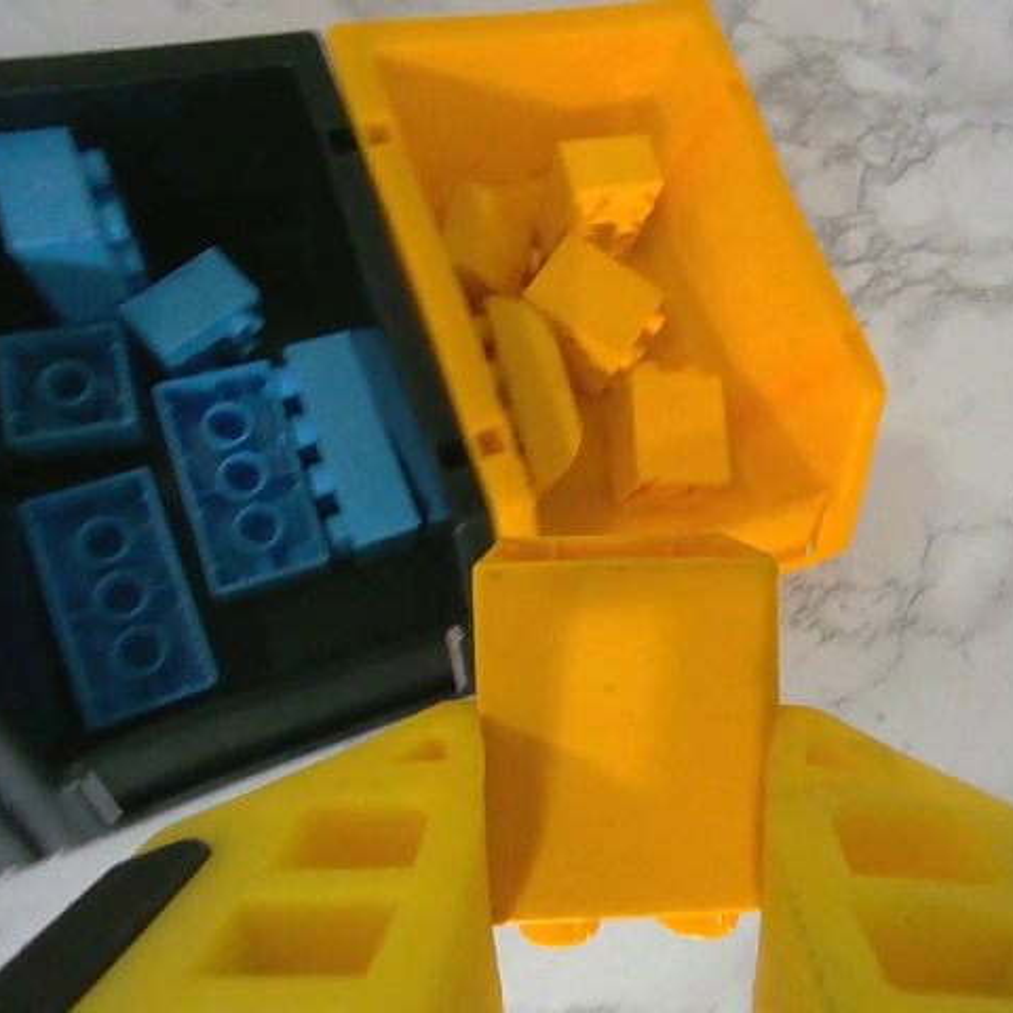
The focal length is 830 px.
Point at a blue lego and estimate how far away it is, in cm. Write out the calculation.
Position in the image: (224, 423)
Endpoints: (210, 375), (273, 583)
Apparent span = √((273 − 210)² + (583 − 375)²) = 217 px
True span ≈ 6.5 cm
Distance from the camera = focal length × true span / apparent span = 830 × 6.5 / 217 = 24.9 cm
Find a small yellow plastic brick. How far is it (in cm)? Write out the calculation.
Position in the image: (604, 307)
Endpoints: (536, 275), (643, 355)
Apparent span = √((643 − 536)² + (355 − 275)²) = 134 px
True span ≈ 4.3 cm
Distance from the camera = focal length × true span / apparent span = 830 × 4.3 / 134 = 26.6 cm
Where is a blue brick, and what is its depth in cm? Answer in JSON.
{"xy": [106, 560], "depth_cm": 22.0}
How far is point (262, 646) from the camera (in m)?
0.245
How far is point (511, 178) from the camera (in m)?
0.280
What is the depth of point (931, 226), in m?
0.367
